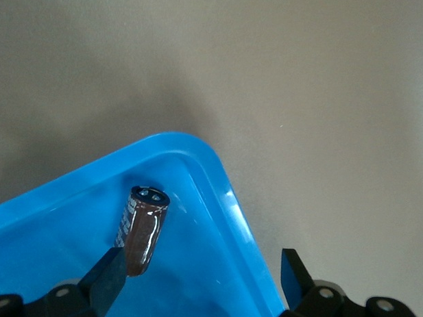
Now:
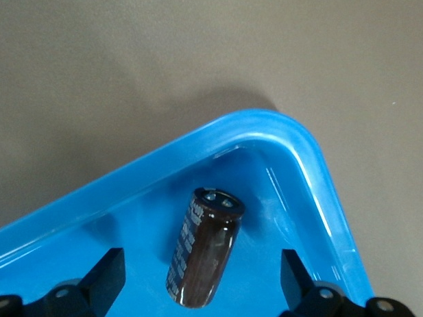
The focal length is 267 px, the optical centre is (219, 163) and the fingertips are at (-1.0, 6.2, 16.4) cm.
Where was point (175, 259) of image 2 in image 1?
[116, 240]
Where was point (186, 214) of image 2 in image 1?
[125, 206]
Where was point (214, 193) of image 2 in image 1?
[147, 190]
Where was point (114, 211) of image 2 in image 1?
[68, 203]
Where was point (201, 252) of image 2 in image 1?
[134, 233]
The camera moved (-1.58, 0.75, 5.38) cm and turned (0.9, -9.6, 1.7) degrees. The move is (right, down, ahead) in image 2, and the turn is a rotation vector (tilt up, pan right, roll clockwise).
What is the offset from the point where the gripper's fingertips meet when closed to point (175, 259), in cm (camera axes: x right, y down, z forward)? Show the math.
In image 1: (116, 240)
Lens distortion: small
Without the rotation = (116, 240) rotated by (-0.9, 9.6, -1.7) degrees = (167, 243)
Disparity in y = 243 - 259 = -16 px
Pixels from centre = 243 - 163 = 80 px
Depth = (focal length * move down - pixels from centre * move ahead) / disparity = (267 * 0.75 - 80 * 5.38) / (-16) = (200.25 - 430.4) / (-16) = -230.15 / (-16) = 14.4 cm
Right of the camera = (x - centre x) * depth / focal length = (175 - 219) * 14.4 / 267 = -2.4 cm
Down from the camera = (y - centre y) * depth / focal length = (259 - 163) * 14.4 / 267 = 5.2 cm
From the fingertips = (right, down, depth) - fingertips = (-2.4, 5.2, 14.4) - (-1.0, 6.2, 16.4) = (-1.4, -1.0, -2.0) cm
Between the fingers? maybe
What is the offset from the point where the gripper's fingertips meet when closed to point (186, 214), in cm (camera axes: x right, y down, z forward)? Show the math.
In image 1: (125, 206)
Lens distortion: small
Without the rotation = (125, 206) rotated by (-0.9, 9.6, -1.7) degrees = (174, 210)
Disparity in x = 174 - 186 = -12 px
Pixels from centre = 174 - 219 = -45 px
Depth = (focal length * move right - pixels from centre * move ahead) / disparity = (267 * (-1.58) - (-45) * 5.38) / (-12) = (-421.86 - (-242.1)) / (-12) = -179.76 / (-12) = 15.0 cm
Right of the camera = (x - centre x) * depth / focal length = (186 - 219) * 15.0 / 267 = -1.9 cm
Down from the camera = (y - centre y) * depth / focal length = (214 - 163) * 15.0 / 267 = 2.9 cm
From the fingertips = (right, down, depth) - fingertips = (-1.9, 2.9, 15.0) - (-1.0, 6.2, 16.4) = (-0.9, -3.3, -1.4) cm
Between the fingers? no
